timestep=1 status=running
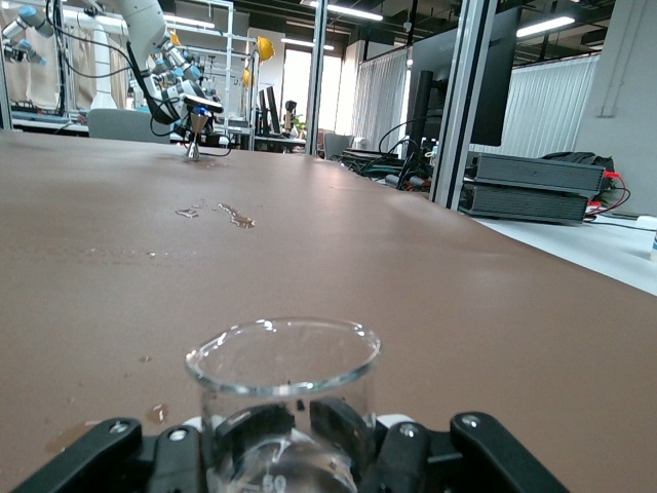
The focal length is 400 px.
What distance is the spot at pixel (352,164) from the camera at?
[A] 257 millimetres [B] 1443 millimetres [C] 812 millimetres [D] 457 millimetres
B
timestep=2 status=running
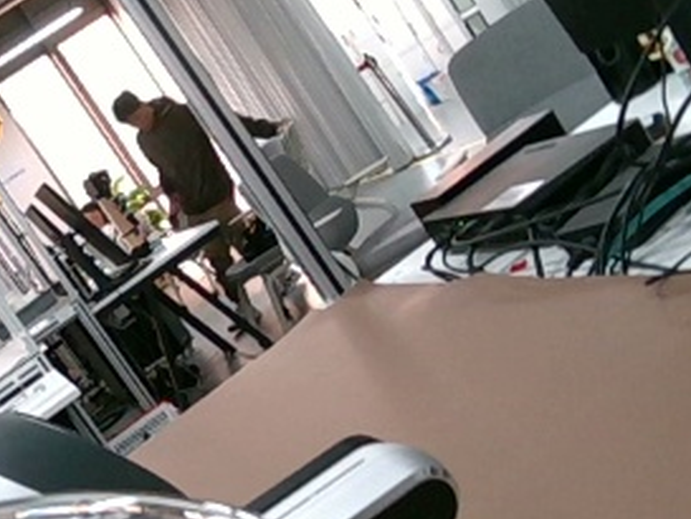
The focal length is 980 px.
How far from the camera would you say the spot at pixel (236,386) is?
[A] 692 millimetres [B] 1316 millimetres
B
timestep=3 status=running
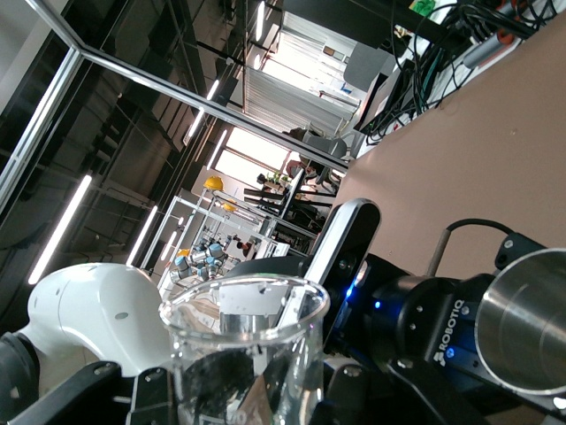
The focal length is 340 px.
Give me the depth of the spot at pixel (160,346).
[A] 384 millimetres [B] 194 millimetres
A
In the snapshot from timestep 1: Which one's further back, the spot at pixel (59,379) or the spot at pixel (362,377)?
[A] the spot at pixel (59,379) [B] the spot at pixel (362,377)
A
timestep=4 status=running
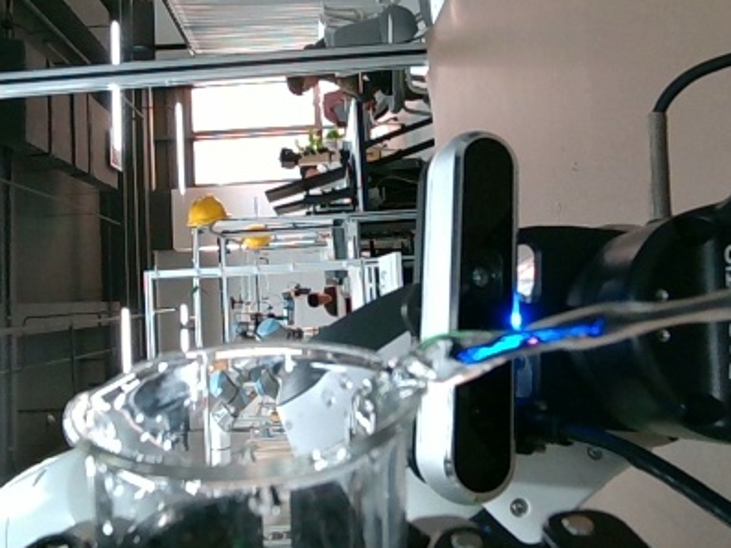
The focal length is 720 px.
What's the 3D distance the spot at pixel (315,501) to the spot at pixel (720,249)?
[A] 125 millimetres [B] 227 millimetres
A
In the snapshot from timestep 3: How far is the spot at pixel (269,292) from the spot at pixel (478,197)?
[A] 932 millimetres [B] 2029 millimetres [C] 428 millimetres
C
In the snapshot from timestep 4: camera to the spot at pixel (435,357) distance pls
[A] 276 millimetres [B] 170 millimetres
B
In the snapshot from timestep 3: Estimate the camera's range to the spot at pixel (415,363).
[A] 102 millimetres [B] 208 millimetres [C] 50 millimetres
A
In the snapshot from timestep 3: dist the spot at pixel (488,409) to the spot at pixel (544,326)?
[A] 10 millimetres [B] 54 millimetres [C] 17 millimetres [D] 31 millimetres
B
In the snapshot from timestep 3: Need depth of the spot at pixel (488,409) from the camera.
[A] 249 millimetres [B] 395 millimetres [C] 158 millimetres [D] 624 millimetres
C
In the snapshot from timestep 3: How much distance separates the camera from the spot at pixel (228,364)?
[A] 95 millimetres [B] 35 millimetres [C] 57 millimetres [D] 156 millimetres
A
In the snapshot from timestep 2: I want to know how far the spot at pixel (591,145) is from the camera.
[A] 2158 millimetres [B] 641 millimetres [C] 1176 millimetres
C
